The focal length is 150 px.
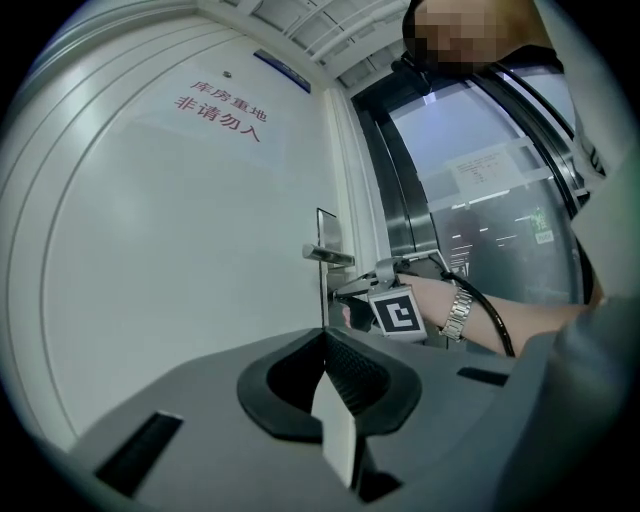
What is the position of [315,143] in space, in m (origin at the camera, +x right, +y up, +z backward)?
(-0.016, 0.336, -0.395)

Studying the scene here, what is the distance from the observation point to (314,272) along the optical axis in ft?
0.98

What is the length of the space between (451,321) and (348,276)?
248mm

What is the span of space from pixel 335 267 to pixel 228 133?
0.34 meters

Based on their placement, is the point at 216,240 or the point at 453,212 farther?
the point at 453,212

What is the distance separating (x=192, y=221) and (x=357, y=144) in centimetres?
61.0

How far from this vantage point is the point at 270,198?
254 mm

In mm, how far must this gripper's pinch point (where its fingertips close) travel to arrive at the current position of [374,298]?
78

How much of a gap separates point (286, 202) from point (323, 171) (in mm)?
189

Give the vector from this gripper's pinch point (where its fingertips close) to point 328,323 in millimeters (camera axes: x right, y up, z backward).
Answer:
(7, -86, -179)

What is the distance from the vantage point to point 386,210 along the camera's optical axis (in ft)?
2.13

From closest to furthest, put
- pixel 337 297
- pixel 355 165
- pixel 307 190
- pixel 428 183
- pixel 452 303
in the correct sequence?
pixel 452 303
pixel 337 297
pixel 307 190
pixel 355 165
pixel 428 183

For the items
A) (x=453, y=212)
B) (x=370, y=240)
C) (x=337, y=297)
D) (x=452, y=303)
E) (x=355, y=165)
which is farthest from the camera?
(x=453, y=212)

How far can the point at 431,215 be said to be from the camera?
0.59 m

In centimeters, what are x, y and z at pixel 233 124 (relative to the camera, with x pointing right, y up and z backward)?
(-16.7, 25.0, -21.1)

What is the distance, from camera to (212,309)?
0.16 m

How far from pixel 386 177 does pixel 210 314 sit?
851 mm

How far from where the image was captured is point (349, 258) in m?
0.28

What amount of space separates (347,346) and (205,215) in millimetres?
222

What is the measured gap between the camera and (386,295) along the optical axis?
15.5 cm

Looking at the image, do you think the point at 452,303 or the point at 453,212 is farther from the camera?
the point at 453,212

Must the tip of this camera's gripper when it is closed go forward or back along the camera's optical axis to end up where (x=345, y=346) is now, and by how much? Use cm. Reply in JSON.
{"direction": "back", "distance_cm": 2.9}

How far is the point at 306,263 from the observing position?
0.29 m

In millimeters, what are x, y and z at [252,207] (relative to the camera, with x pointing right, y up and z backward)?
(-111, 76, -227)

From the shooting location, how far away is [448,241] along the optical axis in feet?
1.74

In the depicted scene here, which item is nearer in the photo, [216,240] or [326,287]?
[216,240]

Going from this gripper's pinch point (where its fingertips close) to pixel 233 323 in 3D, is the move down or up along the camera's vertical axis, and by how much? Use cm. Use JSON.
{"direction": "down", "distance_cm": 3.8}
